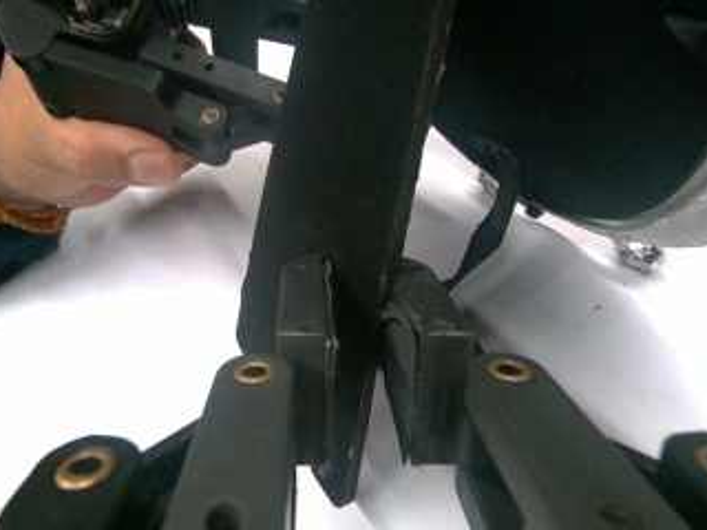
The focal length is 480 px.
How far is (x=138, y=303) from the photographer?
212 mm

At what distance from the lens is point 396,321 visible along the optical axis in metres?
0.084

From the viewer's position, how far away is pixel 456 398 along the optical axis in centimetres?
7.5

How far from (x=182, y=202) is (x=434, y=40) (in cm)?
20.1

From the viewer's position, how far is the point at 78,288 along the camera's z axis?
0.759 feet

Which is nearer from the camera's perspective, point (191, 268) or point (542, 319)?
point (542, 319)

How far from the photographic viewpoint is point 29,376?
20.3 centimetres

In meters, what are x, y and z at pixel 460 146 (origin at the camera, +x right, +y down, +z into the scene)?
(0.035, -0.039, 0.163)

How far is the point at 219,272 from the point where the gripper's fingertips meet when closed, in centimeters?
11.3

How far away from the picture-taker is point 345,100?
0.302 ft

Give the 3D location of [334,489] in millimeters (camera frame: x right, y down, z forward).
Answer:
(-4, 45, 96)

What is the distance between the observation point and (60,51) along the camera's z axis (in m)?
0.130

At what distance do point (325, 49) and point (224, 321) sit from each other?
12.5cm

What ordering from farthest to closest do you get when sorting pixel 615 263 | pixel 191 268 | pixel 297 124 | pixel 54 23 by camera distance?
pixel 191 268, pixel 615 263, pixel 54 23, pixel 297 124

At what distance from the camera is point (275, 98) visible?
138 mm

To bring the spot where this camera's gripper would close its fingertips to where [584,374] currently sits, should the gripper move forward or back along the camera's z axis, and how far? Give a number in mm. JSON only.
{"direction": "forward", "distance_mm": 27}

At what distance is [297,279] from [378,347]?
0.020m

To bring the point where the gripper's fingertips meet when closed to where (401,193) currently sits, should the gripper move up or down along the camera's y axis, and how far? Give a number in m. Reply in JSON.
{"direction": "up", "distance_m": 0.019}

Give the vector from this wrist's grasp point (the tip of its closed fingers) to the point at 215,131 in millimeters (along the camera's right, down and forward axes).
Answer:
(-39, -45, 24)

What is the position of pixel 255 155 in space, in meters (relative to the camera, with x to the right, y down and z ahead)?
(-0.054, -0.059, 0.256)

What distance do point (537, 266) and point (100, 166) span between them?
0.148 m

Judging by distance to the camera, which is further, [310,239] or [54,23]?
[54,23]

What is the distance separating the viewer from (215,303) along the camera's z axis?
197 millimetres

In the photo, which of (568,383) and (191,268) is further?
(191,268)

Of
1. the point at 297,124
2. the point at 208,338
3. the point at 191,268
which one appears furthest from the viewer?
the point at 191,268

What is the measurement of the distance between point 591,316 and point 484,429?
0.103 meters

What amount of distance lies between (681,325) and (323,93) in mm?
119
